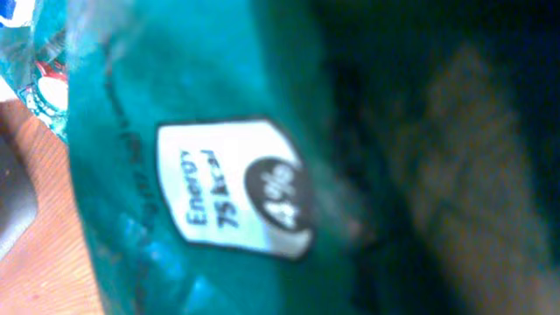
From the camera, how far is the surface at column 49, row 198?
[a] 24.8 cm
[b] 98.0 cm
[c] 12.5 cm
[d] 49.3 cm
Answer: [a] 24.8 cm
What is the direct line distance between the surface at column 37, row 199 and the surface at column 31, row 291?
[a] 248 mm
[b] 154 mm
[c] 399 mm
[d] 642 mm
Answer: [b] 154 mm
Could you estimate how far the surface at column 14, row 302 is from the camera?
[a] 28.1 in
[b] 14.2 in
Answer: [b] 14.2 in
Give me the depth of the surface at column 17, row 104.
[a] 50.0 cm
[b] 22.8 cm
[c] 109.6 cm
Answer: [b] 22.8 cm
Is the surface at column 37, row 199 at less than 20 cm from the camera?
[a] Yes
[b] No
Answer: [b] No
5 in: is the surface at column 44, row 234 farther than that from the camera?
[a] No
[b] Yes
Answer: [b] Yes
